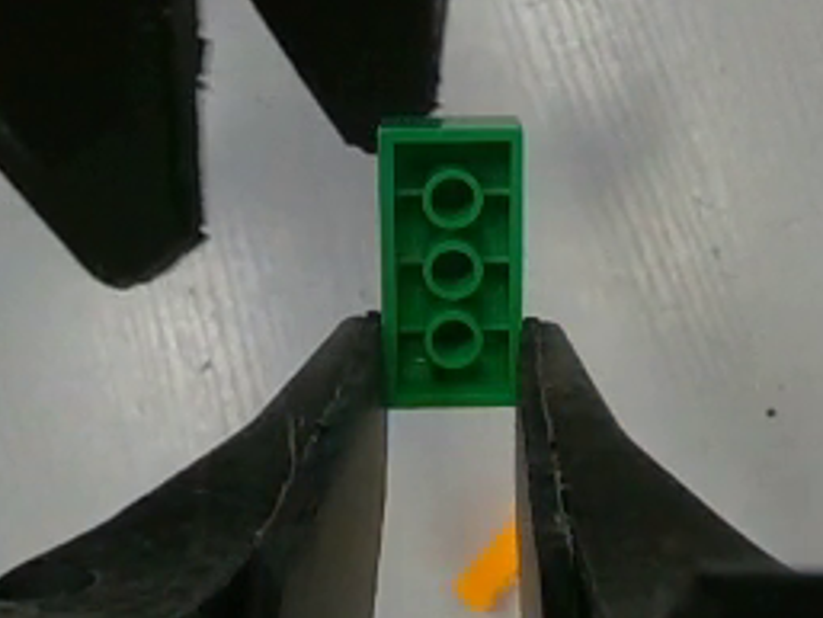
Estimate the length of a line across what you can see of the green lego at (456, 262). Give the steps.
True size ≈ 1.5 cm
Edge pixels: (382, 262), (520, 262)
Size in pixels = 520 − 382 = 138 px
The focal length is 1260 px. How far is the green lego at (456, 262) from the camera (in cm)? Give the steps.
Depth = focal length × true size / size in pixels = 1260 × 1.5 / 138 = 13.7 cm
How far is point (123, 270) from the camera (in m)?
0.121
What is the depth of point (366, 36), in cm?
16.7
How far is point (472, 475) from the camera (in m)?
0.096
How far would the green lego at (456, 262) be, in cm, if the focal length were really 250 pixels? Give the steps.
Depth = focal length × true size / size in pixels = 250 × 1.5 / 138 = 2.7 cm
